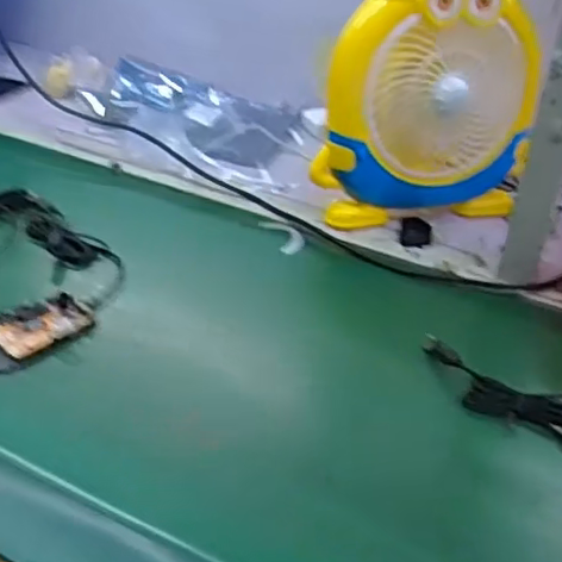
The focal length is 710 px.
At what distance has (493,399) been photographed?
1.839 feet

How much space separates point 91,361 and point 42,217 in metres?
0.222

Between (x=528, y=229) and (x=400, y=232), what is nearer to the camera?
(x=528, y=229)

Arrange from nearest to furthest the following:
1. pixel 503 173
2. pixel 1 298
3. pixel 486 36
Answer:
pixel 1 298 < pixel 486 36 < pixel 503 173

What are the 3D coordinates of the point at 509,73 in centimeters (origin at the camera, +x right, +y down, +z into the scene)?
(24.1, -22.0, 73.4)

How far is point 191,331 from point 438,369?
9.00 inches

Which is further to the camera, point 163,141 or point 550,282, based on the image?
point 163,141

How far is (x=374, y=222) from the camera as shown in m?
0.788

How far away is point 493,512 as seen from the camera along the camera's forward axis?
23.25 inches

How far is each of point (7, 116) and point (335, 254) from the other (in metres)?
0.530

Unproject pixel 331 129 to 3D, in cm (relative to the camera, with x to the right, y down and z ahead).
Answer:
(5.3, -16.0, 73.7)

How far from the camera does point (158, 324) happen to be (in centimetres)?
65.3

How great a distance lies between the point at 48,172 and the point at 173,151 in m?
0.147

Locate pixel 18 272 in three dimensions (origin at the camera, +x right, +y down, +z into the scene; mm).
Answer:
(-249, -9, 679)

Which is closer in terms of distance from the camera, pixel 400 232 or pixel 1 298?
pixel 1 298

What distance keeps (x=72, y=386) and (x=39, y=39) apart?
2.596ft

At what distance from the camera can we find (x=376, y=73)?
0.701m

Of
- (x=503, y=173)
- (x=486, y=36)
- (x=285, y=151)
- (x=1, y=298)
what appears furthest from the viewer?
(x=285, y=151)

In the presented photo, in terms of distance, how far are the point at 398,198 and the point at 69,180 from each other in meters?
0.374

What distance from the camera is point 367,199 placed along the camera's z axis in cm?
76.8

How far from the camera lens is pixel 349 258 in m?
0.736

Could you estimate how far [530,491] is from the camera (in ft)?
1.848

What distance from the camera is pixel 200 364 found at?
62.6 centimetres
